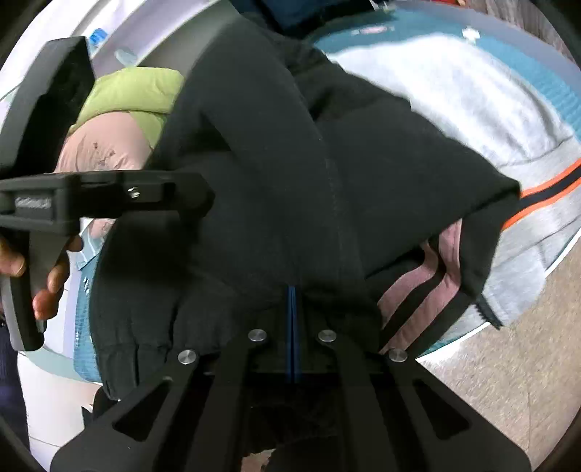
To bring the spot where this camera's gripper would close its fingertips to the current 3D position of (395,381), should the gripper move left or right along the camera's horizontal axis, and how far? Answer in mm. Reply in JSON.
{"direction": "right", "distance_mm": 33}

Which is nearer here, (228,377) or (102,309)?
(228,377)

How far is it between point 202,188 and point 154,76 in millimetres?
862

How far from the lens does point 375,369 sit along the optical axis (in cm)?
6.5

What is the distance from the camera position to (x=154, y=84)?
21.91 inches

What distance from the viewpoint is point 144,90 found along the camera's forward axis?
535 millimetres

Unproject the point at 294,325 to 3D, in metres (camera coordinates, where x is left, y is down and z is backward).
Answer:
(-0.003, 0.037, -0.088)

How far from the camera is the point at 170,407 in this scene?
1.66 inches

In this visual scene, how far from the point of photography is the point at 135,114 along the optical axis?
0.53 m

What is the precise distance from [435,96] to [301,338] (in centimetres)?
29.7

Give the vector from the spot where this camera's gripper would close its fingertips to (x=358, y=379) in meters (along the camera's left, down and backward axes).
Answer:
(-0.020, 0.007, 0.074)

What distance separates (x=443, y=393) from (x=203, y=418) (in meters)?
0.07

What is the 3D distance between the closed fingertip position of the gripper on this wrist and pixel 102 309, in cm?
15.2

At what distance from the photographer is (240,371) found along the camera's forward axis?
60mm

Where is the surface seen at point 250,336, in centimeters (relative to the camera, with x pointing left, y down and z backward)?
(1.4, 3.8, -7.8)

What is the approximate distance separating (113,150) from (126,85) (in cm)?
28.9

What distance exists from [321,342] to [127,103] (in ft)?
2.82

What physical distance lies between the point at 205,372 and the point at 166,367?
0.01 metres

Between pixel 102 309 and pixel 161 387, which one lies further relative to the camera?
pixel 102 309

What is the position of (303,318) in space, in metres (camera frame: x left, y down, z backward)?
(-0.007, 0.035, -0.091)

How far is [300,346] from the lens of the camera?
7.6 centimetres

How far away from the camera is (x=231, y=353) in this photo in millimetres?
69

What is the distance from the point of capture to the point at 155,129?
1.894 feet
